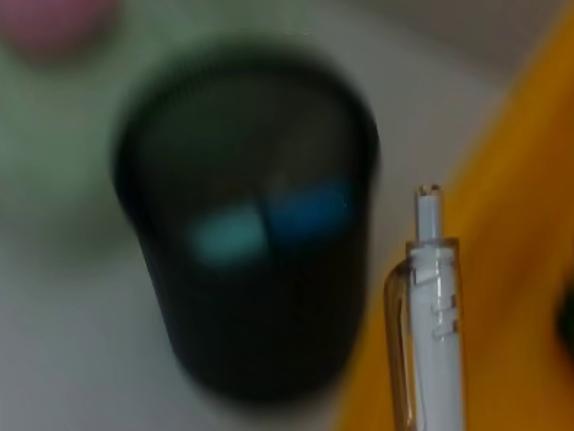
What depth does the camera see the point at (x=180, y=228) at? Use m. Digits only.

0.266

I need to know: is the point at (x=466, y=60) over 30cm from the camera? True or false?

True.

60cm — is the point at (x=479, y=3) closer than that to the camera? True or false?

True.

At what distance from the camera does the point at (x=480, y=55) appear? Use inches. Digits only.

16.1

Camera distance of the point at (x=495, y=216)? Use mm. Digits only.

284

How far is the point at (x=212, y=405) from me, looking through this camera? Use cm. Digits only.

34.1

